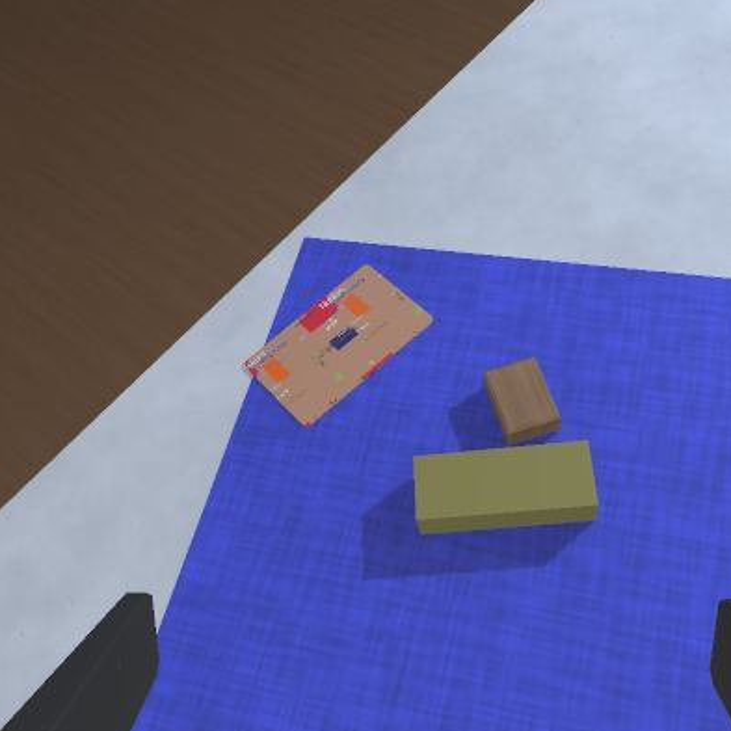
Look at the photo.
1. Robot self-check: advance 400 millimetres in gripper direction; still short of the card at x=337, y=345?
no
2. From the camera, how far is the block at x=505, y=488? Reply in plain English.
Approximately 342 millimetres.
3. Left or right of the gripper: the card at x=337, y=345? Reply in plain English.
Left, as far as I can tell.
